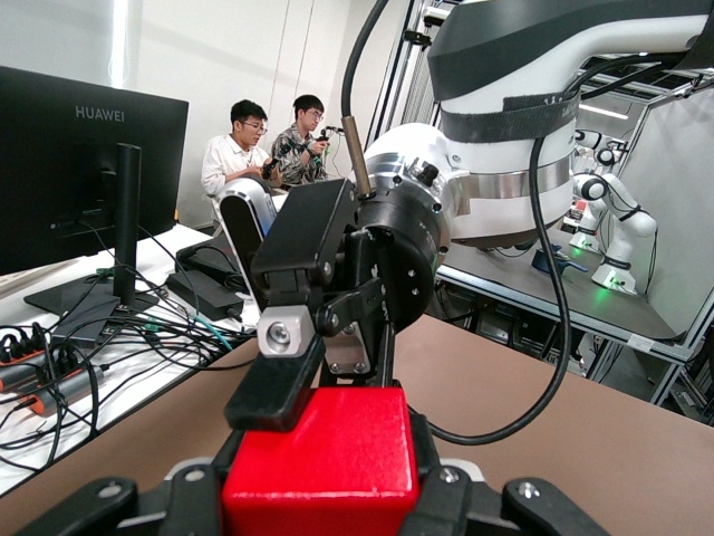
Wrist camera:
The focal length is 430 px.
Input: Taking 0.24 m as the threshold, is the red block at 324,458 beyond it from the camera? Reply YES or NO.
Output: NO
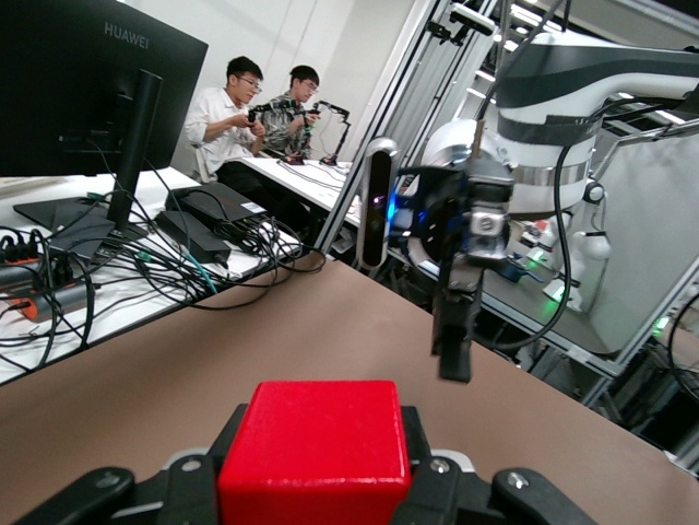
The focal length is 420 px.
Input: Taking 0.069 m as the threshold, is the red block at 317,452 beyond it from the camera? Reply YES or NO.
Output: YES
